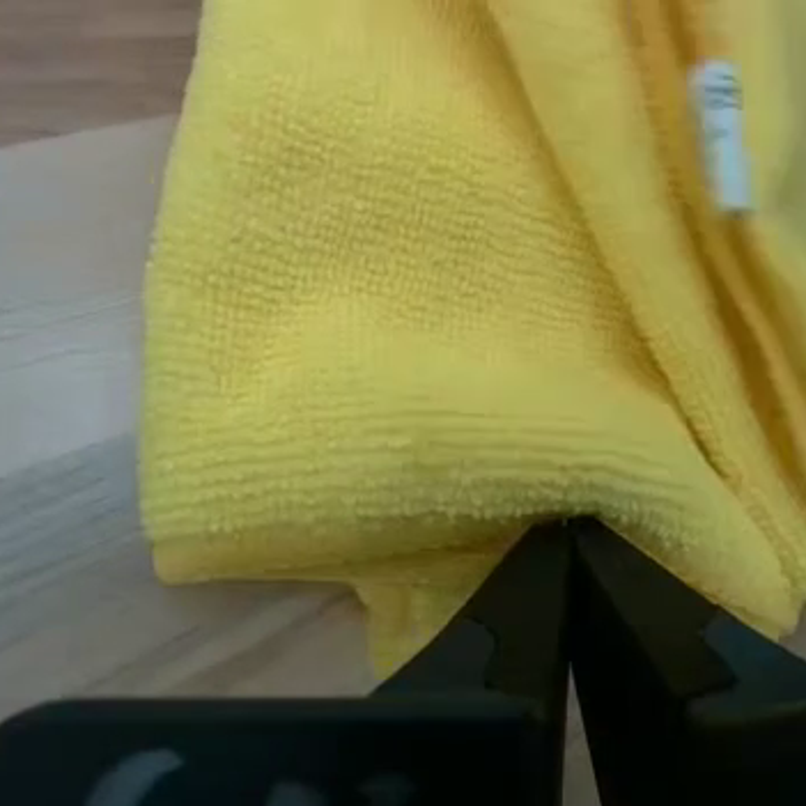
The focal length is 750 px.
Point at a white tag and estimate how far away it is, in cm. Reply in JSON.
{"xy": [717, 76], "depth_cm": 11.0}
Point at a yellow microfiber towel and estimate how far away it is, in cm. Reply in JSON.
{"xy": [481, 341], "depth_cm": 10.3}
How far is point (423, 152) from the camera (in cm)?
10.2
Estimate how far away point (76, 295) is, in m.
0.103
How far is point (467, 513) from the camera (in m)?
0.095
